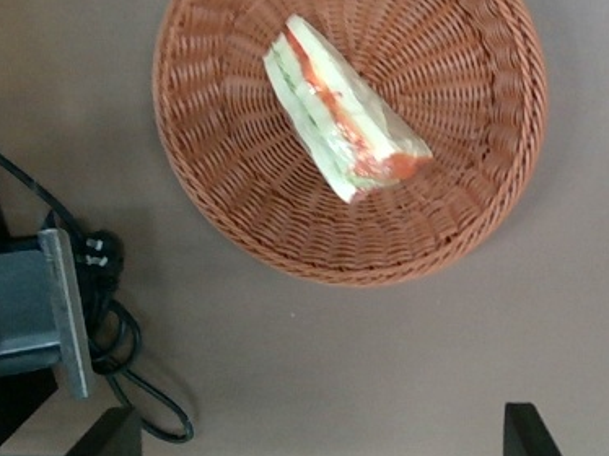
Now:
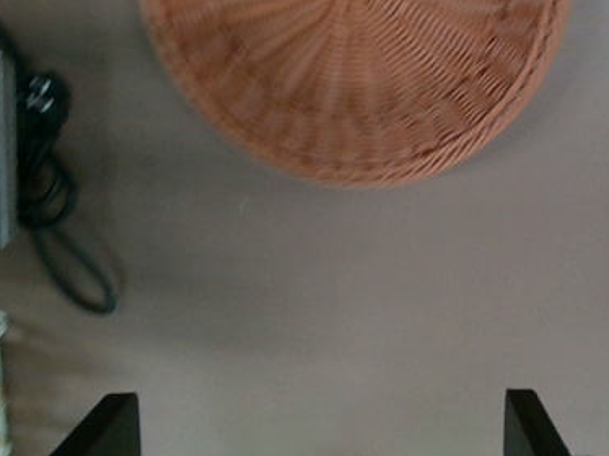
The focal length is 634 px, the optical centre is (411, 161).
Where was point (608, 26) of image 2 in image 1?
[592, 88]
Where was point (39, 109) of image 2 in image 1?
[97, 265]
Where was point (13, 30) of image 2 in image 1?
[64, 199]
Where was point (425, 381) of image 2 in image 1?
[498, 454]
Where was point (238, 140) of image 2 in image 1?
[275, 262]
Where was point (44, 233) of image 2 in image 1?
[119, 376]
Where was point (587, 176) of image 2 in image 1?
[607, 228]
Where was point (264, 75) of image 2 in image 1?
[289, 196]
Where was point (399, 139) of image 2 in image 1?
[422, 230]
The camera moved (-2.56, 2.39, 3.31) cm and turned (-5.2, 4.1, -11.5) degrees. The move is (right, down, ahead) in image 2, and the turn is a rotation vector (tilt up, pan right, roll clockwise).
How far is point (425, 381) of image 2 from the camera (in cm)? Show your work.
Same point in image 1: (498, 454)
Lens distortion: small
Corrected for the turn = (498, 454) rotated by (5.2, -4.1, 11.5) degrees = (398, 393)
Shift in x = 398 - 425 = -27 px
Pixels from centre = 398 - 411 = -13 px
Depth = (focal length × move right - pixels from centre × move ahead) / shift = (634 × (-2.56) - (-13) × 3.31) / (-27) = (-1623.04 - (-43.03)) / (-27) = -1580.01 / (-27) = 58.5 cm
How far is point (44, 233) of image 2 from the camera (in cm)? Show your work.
Same point in image 1: (119, 376)
Lens distortion: small
Corrected for the turn = (119, 376) rotated by (5.2, -4.1, 11.5) degrees = (37, 254)
Shift in y = 254 - 233 = 21 px
Pixels from centre = 254 - 161 = 93 px
Depth = (focal length × move down - pixels from centre × move ahead) / shift = (634 × 2.39 - 93 × 3.31) / 21 = (1515.26 - 307.83) / 21 = 1207.43 / 21 = 57.5 cm
